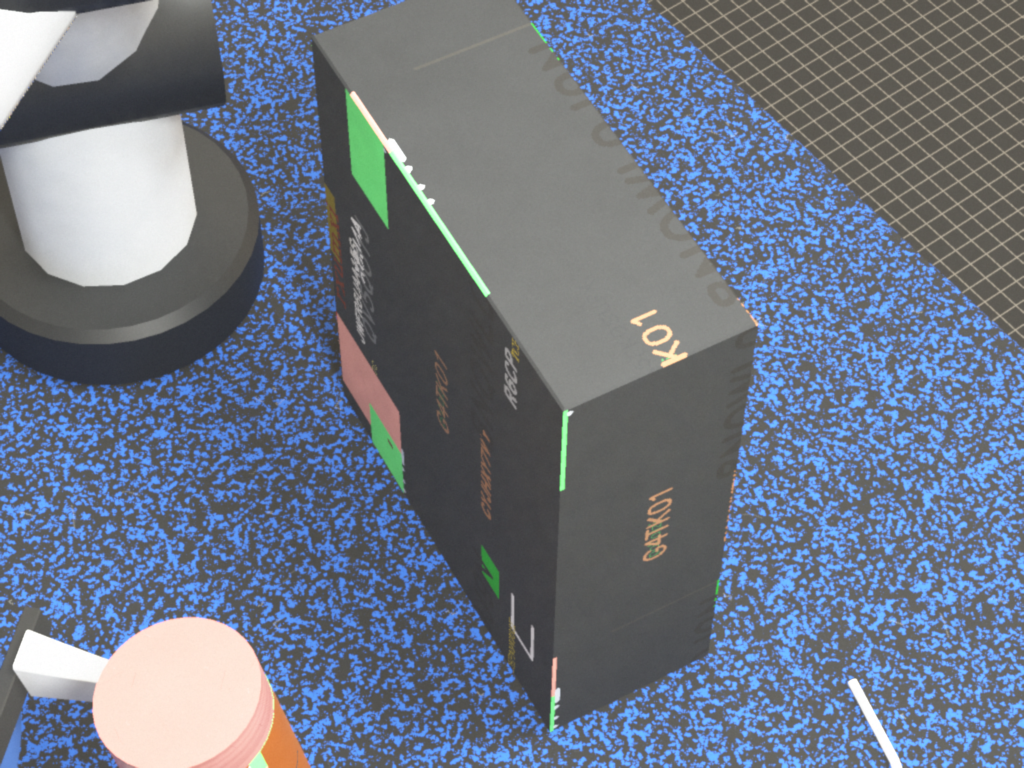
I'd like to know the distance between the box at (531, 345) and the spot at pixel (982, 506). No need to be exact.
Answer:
About 0.28 m.
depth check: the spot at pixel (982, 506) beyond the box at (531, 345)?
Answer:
Yep.
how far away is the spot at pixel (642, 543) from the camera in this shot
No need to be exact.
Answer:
About 0.76 m.
